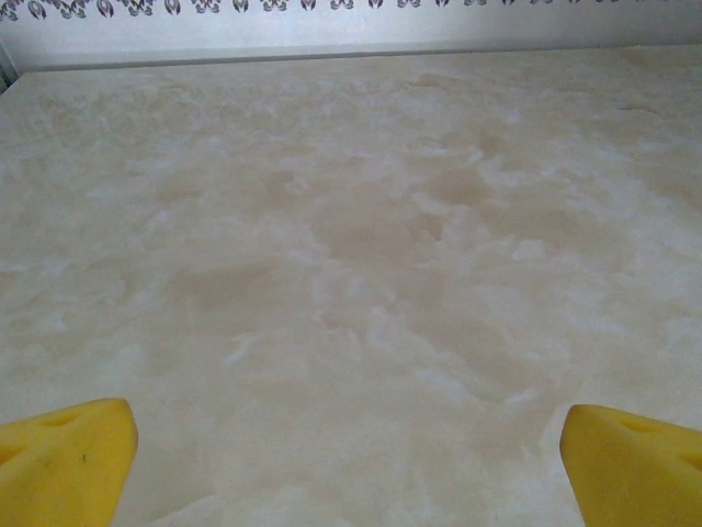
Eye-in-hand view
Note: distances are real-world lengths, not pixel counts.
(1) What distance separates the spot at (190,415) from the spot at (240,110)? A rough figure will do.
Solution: 0.24 m
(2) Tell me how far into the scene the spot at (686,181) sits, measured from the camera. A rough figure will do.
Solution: 0.26 m
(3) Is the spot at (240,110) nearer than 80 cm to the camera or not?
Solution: yes
